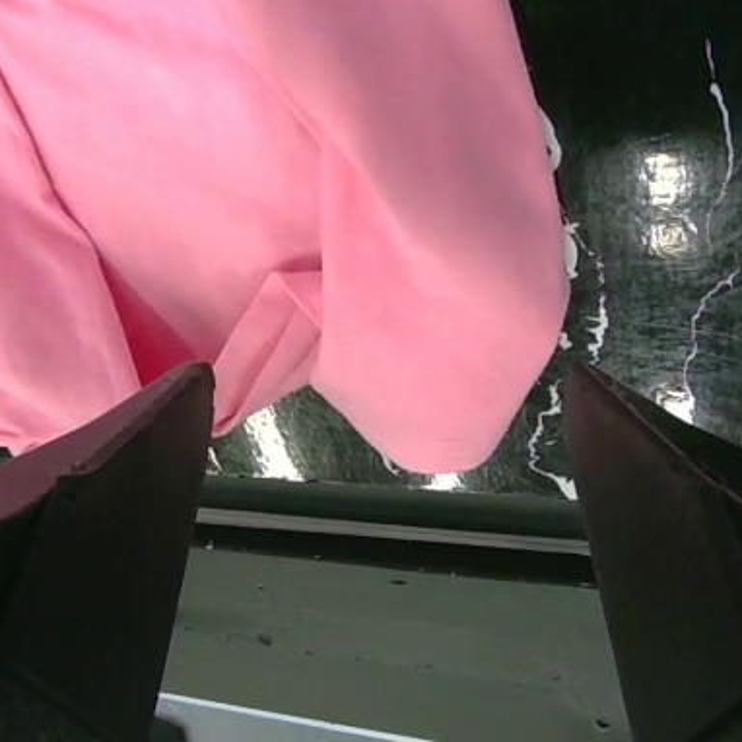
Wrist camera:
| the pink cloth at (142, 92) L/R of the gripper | Left. |
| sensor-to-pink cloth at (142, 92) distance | 21.5 cm. |
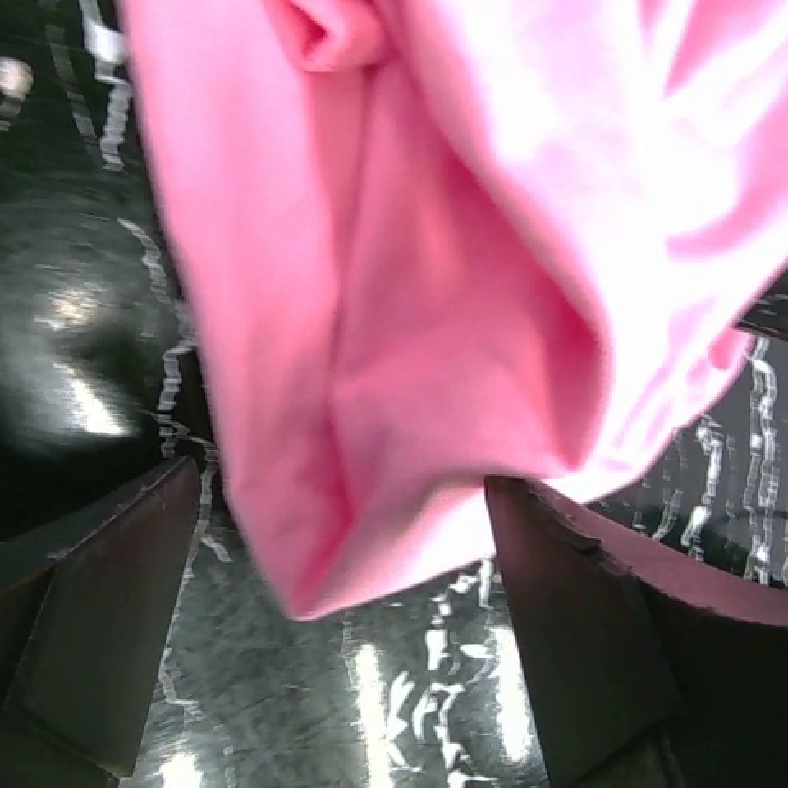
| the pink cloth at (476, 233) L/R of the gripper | Right. |
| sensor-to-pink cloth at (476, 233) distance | 14.4 cm. |
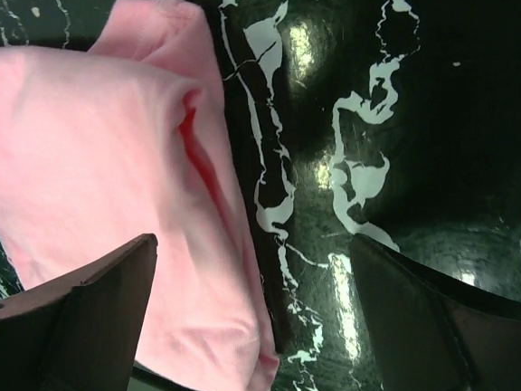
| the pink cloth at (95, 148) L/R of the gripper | Left. |
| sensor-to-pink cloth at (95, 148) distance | 15.4 cm. |
